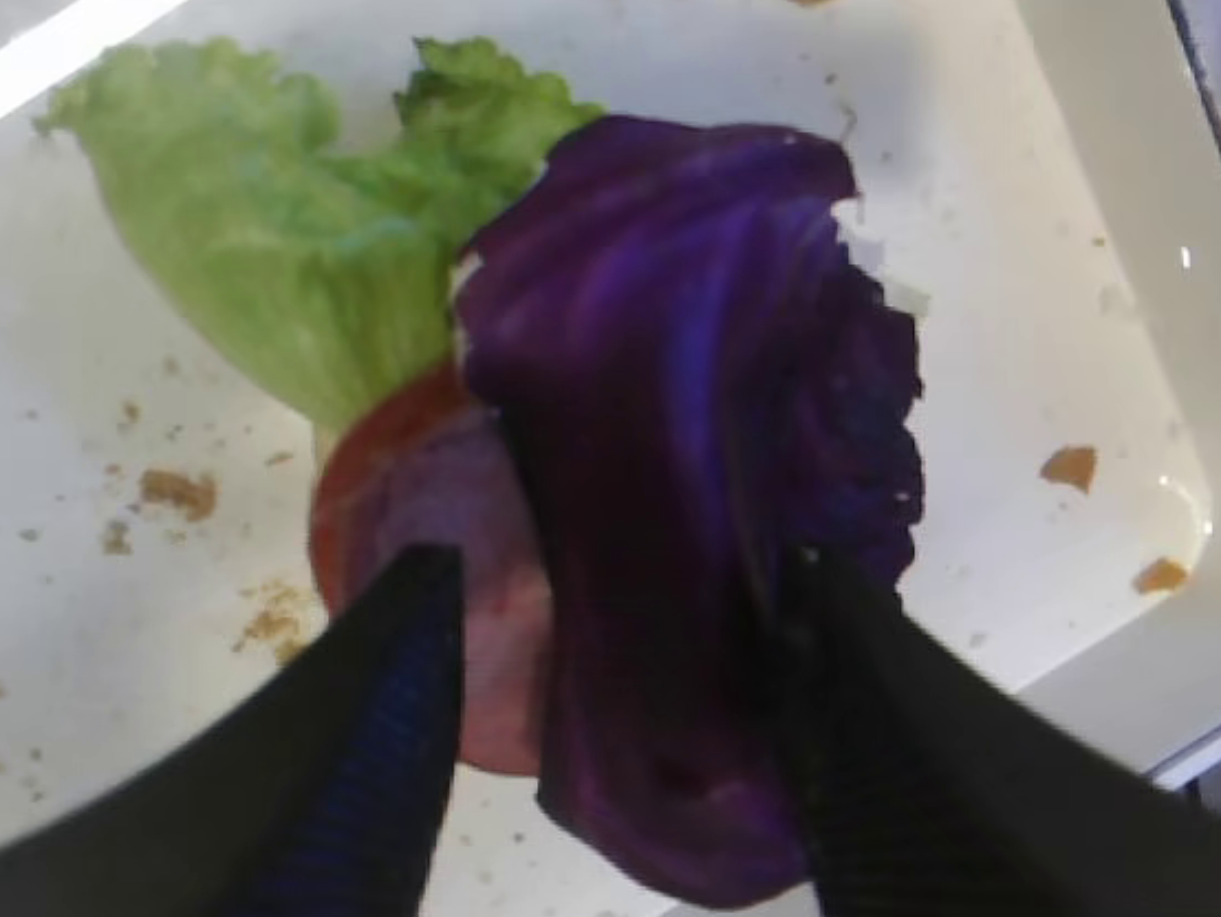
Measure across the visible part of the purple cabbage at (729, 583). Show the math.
Physical span ≈ 8.8 cm
Edges: (649, 122), (783, 888)
Apparent span = √((783 - 649)² + (888 - 122)²) = 778 px
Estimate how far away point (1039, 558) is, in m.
0.21
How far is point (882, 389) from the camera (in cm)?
12.6
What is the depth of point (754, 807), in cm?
11.9
